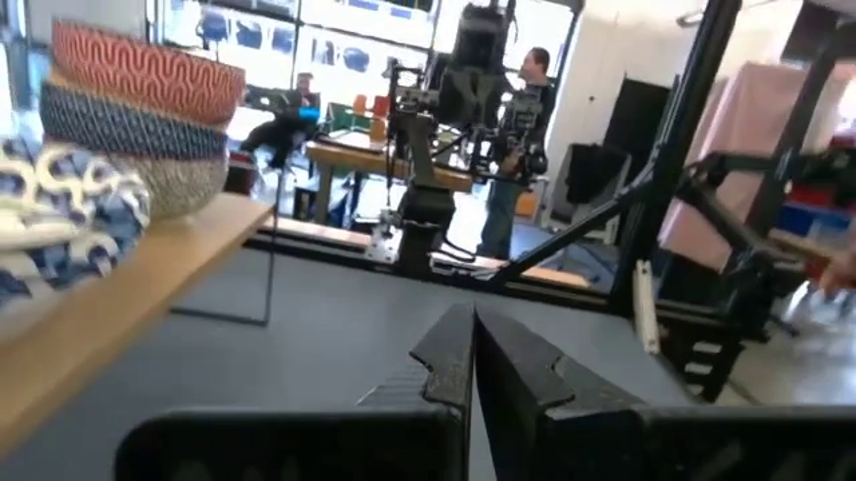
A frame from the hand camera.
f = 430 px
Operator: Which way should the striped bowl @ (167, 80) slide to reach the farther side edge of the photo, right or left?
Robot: right
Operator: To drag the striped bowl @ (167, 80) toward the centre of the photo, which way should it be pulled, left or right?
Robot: right
